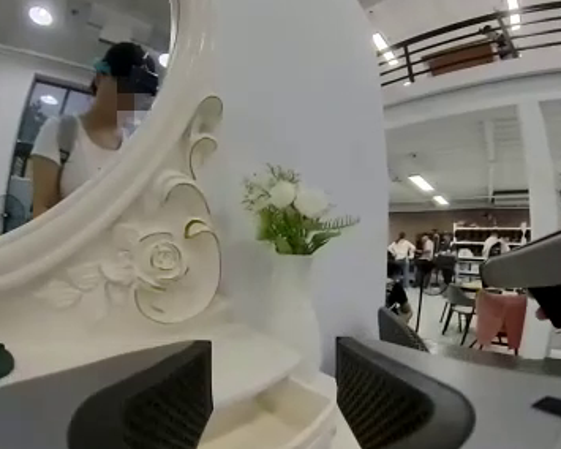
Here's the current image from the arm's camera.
Prompt: Does the gap between the lens and the surface at (x=122, y=258) exceed 41 cm? True or false?
Response: false

Prompt: Of the surface at (x=150, y=370) and the surface at (x=381, y=43), which lies nearer to the camera?
Response: the surface at (x=150, y=370)

Prompt: What's the depth to the surface at (x=248, y=315)? (Unit: cm)
Response: approximately 38.3 cm

Prompt: Tell me how far into the scene the surface at (x=103, y=78) sits, measured from the camera. (Unit: cm)
Response: approximately 22.0 cm

Prompt: Find the distance between the surface at (x=147, y=362) and the camera. (Unit: cm)
Response: approximately 6.8 cm

Prompt: What's the as-the-crow-flies distance from the surface at (x=248, y=315) to the surface at (x=103, y=78)? (Unit: cm)
Response: approximately 40.3 cm

Prompt: Can you tell how far the surface at (x=481, y=304) is from the camera? (Unit: cm)
Response: approximately 201.8 cm

Prompt: Could you tell me how far apart the surface at (x=147, y=362) and the surface at (x=150, y=370) really are? (Unit: cm)
Response: approximately 0.6 cm

